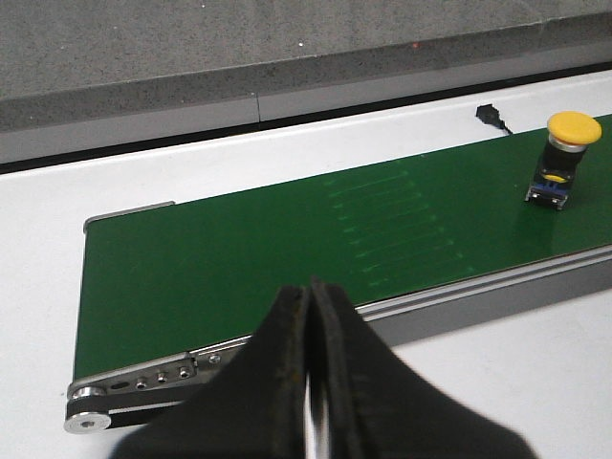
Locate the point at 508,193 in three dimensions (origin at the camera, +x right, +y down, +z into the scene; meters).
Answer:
(0.178, -0.013, 0.417)

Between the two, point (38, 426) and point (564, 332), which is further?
point (564, 332)

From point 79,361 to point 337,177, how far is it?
0.845ft

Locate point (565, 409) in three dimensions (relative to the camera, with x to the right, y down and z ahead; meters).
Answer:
(0.192, 0.149, 0.350)

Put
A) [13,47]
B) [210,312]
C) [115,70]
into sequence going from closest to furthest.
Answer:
[210,312], [115,70], [13,47]

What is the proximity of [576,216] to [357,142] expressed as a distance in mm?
270

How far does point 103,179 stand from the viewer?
558 mm

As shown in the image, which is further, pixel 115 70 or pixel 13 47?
pixel 13 47

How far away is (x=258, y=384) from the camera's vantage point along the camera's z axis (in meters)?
0.073

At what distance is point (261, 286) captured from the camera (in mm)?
360

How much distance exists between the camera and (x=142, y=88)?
537 mm

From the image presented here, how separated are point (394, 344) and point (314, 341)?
0.304 metres

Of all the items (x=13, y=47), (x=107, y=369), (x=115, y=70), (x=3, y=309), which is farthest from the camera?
(x=13, y=47)

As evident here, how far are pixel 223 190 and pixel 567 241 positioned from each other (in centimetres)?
34.7

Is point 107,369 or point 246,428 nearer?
point 246,428

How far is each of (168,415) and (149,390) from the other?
0.928 ft

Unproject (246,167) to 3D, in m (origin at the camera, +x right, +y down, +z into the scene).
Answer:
(-0.073, -0.049, 0.565)

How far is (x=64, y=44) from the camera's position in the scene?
596 mm

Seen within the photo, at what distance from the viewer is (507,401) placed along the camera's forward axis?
35.7cm

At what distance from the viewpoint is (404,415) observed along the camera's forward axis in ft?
0.212

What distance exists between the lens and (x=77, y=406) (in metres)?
0.297

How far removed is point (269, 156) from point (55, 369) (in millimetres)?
316

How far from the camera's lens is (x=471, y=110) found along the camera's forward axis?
627 mm
